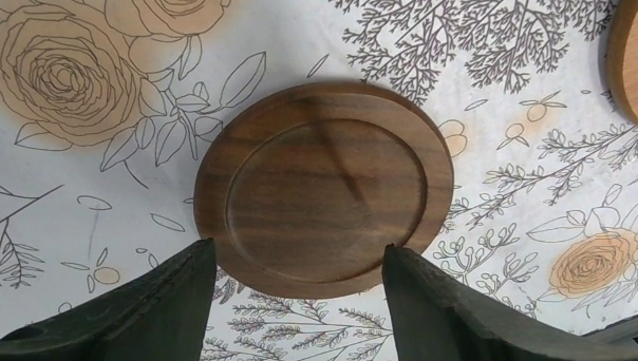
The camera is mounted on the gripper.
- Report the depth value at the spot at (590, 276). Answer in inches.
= 8.3
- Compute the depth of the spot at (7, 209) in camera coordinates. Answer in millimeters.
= 145
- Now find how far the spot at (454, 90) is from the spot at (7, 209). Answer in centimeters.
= 15.0
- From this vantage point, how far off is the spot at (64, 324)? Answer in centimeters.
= 7.8
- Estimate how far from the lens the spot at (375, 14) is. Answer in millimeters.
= 130
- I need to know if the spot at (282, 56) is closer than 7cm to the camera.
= no
